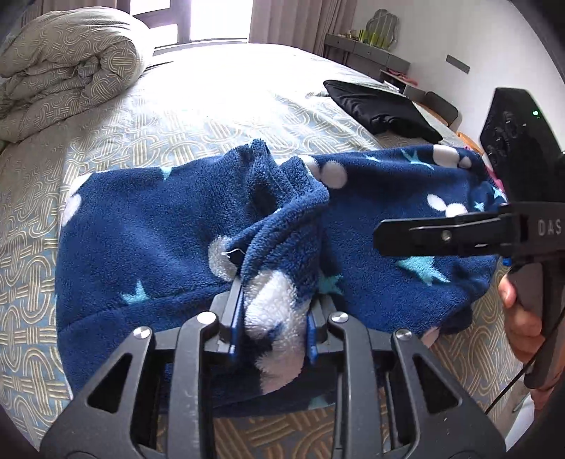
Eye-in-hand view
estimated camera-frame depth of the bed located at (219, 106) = 14.5 inches
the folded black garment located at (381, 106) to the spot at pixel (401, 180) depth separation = 7.5 inches
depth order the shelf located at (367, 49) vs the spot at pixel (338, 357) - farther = the shelf located at (367, 49)
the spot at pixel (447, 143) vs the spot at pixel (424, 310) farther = the spot at pixel (447, 143)
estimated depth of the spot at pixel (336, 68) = 29.9 inches
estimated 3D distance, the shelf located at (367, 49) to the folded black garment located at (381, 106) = 75.2 inches
